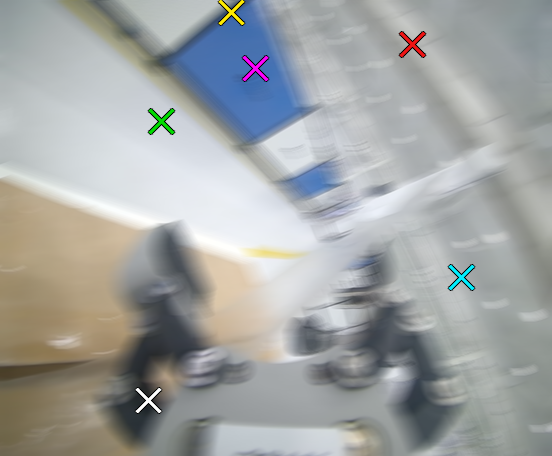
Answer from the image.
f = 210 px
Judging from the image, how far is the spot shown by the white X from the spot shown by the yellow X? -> about 2.40 m
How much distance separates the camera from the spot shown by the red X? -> about 4.61 m
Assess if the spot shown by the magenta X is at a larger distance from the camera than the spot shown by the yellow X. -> yes
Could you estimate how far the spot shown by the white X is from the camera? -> about 0.07 m
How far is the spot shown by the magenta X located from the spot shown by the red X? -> about 5.18 m
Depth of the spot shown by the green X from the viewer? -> about 1.54 m
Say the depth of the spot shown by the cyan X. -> about 5.71 m
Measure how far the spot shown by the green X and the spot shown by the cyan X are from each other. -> about 7.77 m
